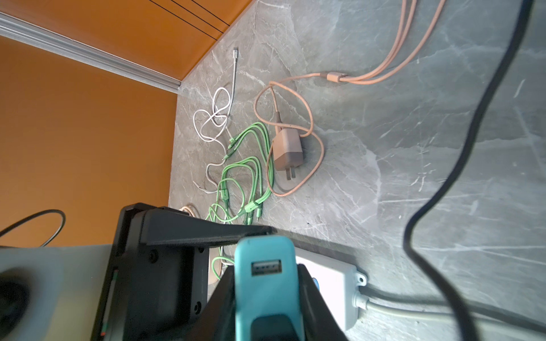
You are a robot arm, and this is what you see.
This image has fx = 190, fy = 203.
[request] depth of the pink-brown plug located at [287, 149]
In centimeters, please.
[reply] about 24.9 centimeters
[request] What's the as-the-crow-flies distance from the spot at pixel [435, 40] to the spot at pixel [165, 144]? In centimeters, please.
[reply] about 82.4 centimeters
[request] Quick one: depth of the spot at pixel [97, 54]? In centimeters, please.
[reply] about 64.8 centimeters
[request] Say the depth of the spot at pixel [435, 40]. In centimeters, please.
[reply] about 17.1 centimeters
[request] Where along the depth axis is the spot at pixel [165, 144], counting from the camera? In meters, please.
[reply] about 0.773 meters
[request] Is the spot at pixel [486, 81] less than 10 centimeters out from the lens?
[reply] no
